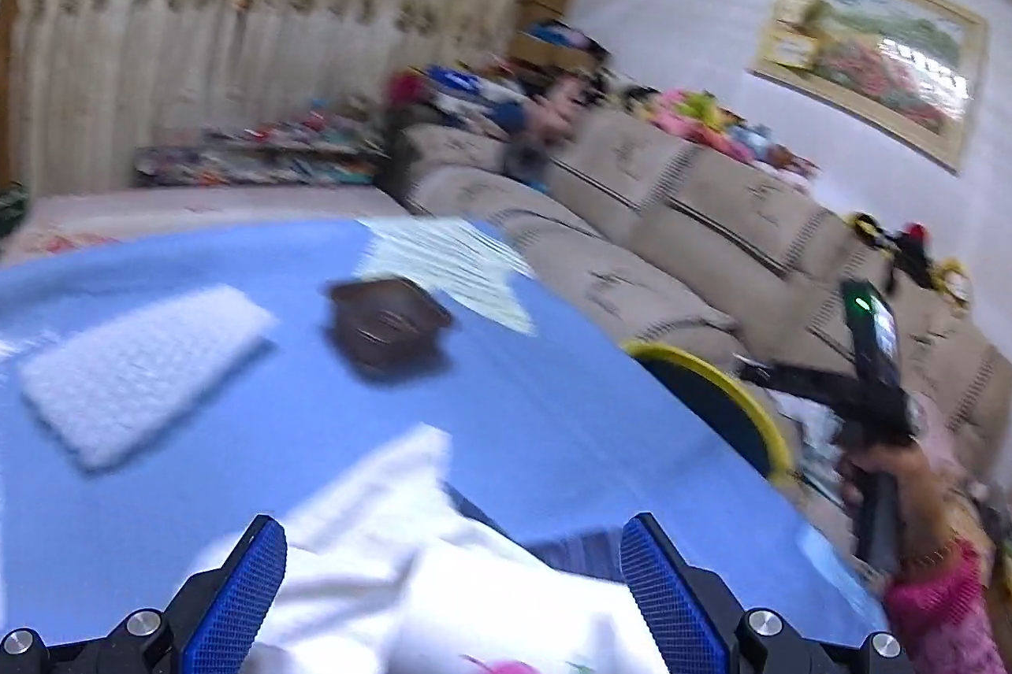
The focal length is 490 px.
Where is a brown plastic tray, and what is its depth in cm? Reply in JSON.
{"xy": [385, 329], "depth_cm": 28.4}
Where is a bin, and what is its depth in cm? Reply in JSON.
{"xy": [712, 384], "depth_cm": 54.4}
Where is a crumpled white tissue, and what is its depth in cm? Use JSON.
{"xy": [358, 589], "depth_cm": 16.0}
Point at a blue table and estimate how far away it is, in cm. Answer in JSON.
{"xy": [137, 510], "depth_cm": 17.2}
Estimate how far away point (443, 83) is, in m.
1.992
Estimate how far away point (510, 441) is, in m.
0.272
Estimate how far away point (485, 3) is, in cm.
216.1
